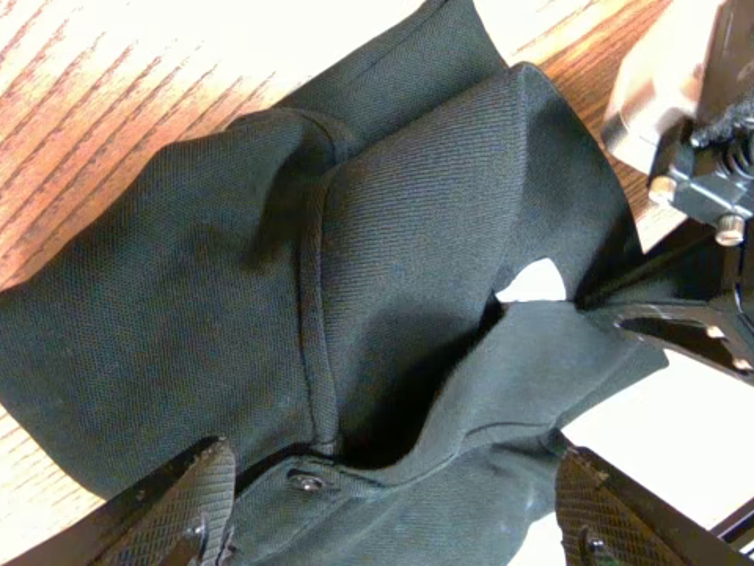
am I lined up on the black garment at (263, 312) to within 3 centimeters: no
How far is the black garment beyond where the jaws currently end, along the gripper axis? 7.0 centimeters
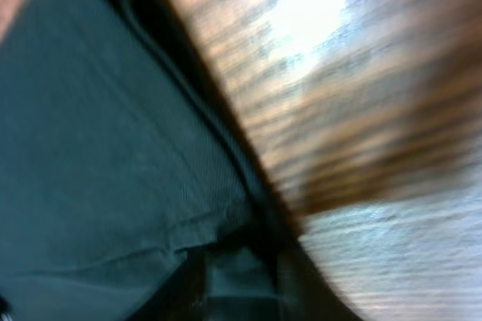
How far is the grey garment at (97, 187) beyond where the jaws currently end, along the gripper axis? 5.1 centimeters
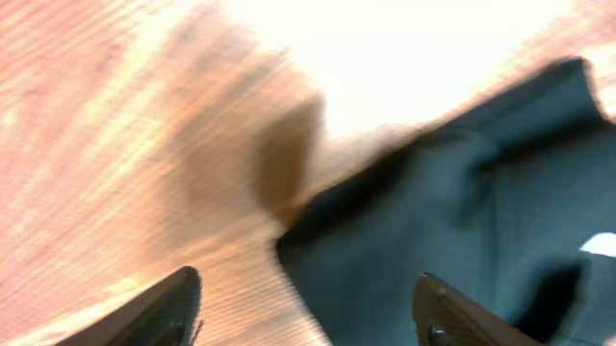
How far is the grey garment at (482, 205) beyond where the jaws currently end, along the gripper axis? 8.9 centimeters
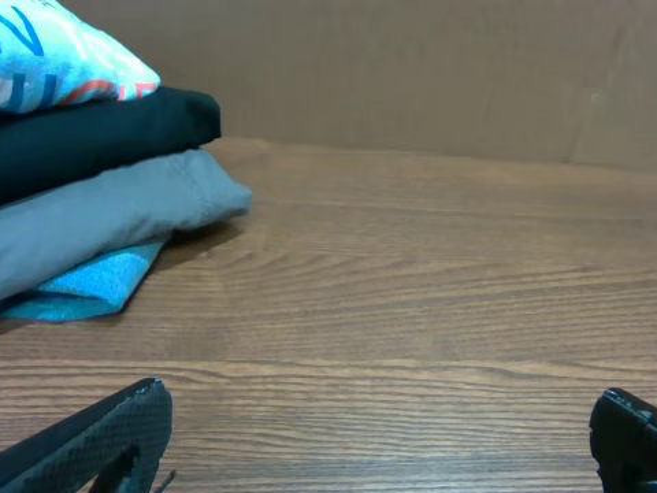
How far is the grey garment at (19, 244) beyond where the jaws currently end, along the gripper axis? 17.7 centimeters
